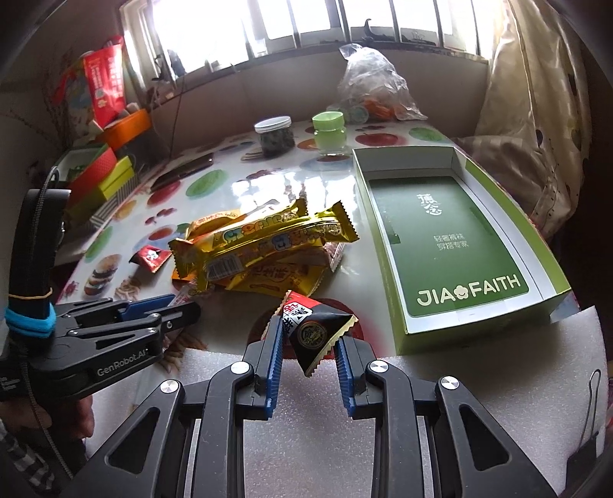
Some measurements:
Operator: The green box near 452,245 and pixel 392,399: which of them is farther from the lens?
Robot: the green box near 452,245
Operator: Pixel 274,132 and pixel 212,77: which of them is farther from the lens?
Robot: pixel 212,77
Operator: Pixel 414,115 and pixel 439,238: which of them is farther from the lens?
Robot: pixel 414,115
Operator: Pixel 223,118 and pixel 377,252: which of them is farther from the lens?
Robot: pixel 223,118
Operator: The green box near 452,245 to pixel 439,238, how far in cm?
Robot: 1.4 centimetres
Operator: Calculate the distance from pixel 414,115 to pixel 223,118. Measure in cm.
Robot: 53.4 centimetres
